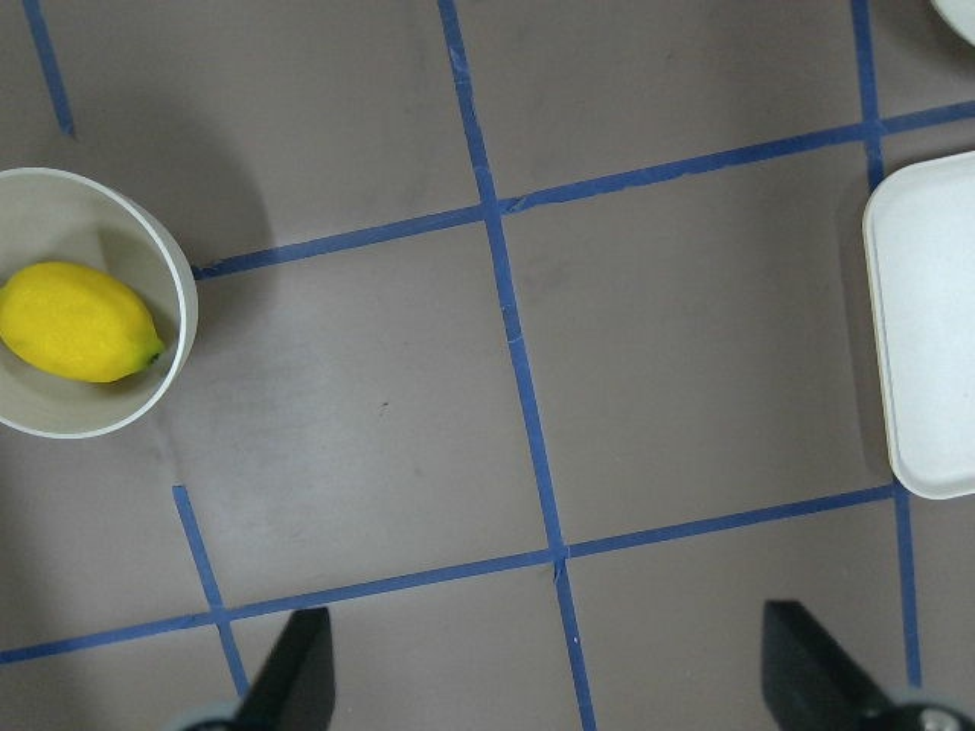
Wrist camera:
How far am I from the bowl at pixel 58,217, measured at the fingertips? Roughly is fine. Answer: The fingertips are 42 cm from the bowl at pixel 58,217.
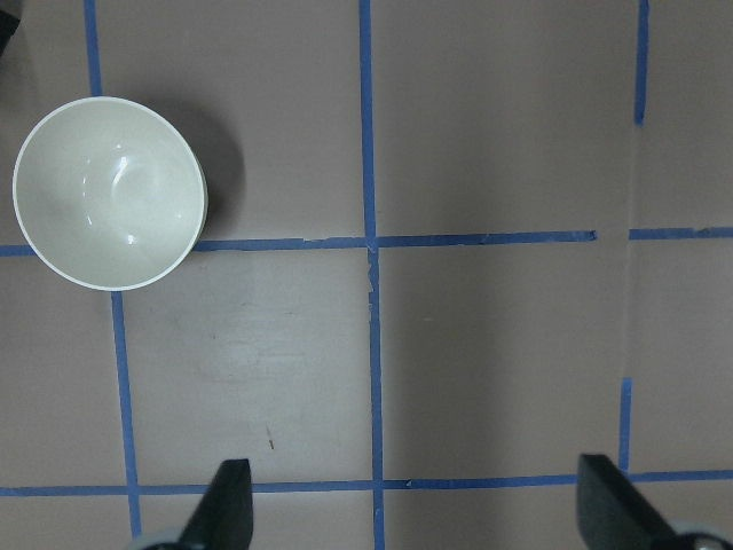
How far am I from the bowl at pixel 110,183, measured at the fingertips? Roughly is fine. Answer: The fingertips are 43 cm from the bowl at pixel 110,183.
